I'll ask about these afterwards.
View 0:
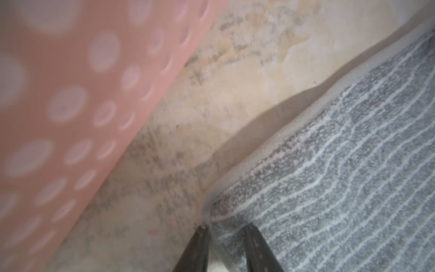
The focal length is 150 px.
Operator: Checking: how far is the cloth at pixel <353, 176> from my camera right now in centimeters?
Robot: 9.8
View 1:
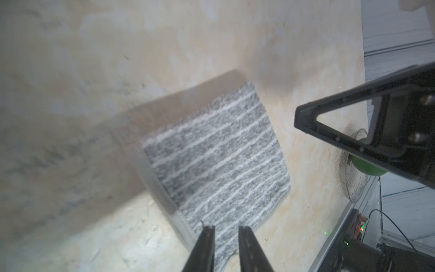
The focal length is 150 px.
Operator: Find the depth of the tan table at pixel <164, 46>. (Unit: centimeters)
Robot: 11.5
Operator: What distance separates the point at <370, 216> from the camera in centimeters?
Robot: 45.8
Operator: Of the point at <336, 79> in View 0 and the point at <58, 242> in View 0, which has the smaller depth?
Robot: point at <58, 242> in View 0
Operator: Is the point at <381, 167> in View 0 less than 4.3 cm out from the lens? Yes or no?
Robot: no
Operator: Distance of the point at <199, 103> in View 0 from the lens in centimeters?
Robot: 8.7
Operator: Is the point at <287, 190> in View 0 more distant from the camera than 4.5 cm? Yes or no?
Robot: yes
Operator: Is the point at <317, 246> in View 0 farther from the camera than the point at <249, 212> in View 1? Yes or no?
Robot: no
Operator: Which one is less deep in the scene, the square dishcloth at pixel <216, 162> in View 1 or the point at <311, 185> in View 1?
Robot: square dishcloth at pixel <216, 162> in View 1
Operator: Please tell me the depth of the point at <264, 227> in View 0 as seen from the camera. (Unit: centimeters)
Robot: 9.1
